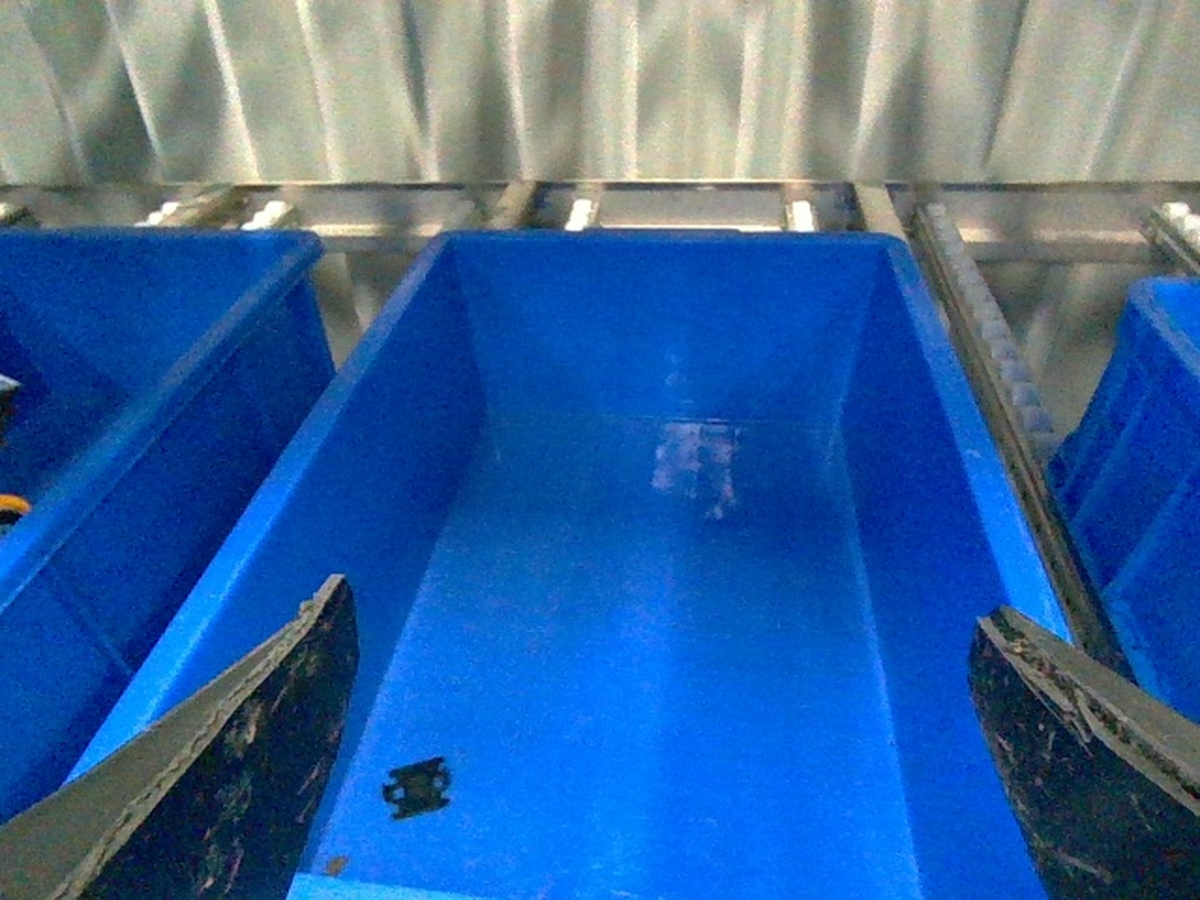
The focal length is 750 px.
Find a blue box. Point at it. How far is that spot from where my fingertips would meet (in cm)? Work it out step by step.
Where the fingertips would meet: pixel (659, 626), depth ~ 10.0 cm
Blue box: pixel (660, 501), depth ~ 61.6 cm
Forward = object depth - fingertip depth = 61.6 - 10.0 = 51.6 cm
Right of the fingertips ~ 4.2 cm
Down from the fingertips ~ 1.3 cm
Total distance = sqrt(forward**2 + right**2 + down**2) = sqrt(51.6**2 + 4.2**2 + 1.3**2) = 51.8 cm
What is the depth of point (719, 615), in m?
0.519
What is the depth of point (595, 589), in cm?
54.3
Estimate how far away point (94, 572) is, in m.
0.388
